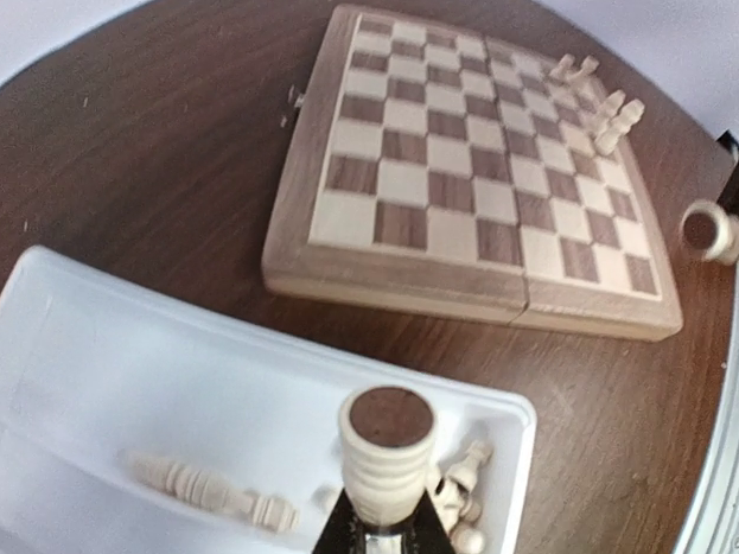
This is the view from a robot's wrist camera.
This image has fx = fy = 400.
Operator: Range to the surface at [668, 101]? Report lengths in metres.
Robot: 0.439
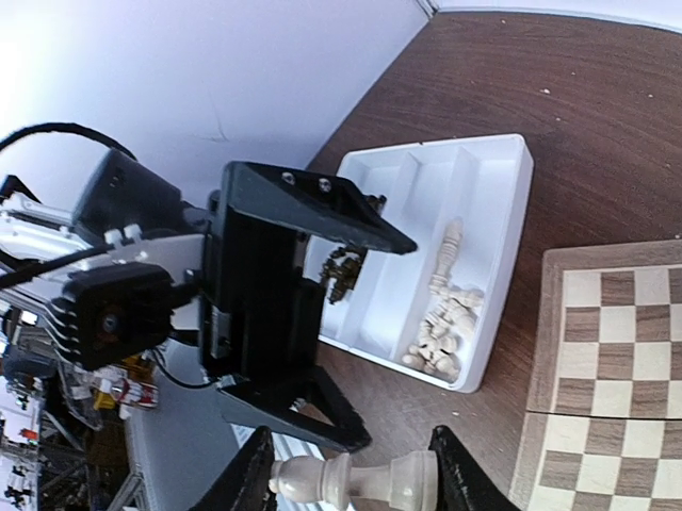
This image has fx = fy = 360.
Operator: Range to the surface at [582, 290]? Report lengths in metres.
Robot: 0.258
